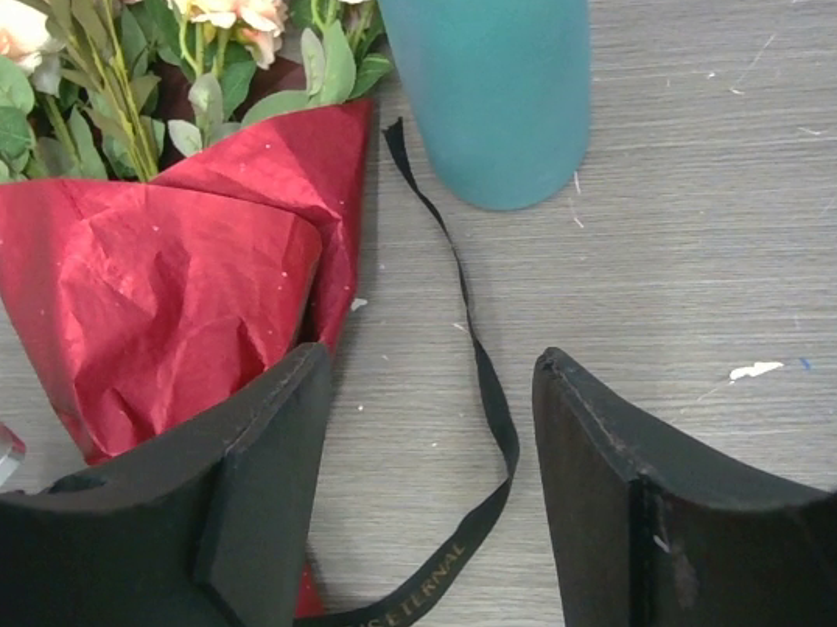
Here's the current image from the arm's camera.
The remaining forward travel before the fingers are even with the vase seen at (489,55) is 13 centimeters.
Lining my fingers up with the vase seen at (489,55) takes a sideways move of 2 centimeters to the right.
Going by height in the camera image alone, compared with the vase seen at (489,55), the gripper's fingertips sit lower.
